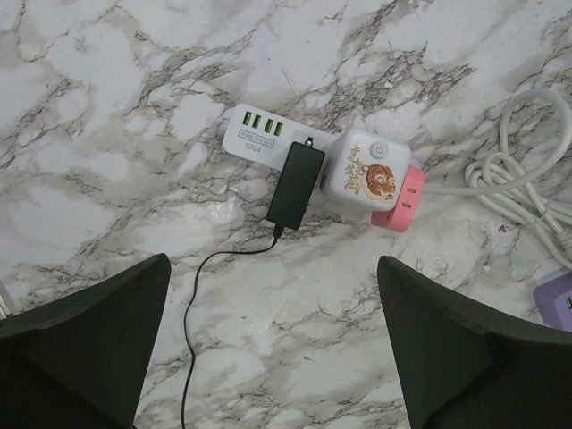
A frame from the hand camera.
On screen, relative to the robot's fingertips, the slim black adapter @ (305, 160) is higher.
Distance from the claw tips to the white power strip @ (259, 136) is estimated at 21.0 cm.
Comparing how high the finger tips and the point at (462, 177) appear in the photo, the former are lower.
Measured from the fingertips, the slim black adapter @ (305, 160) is 15.9 cm away.
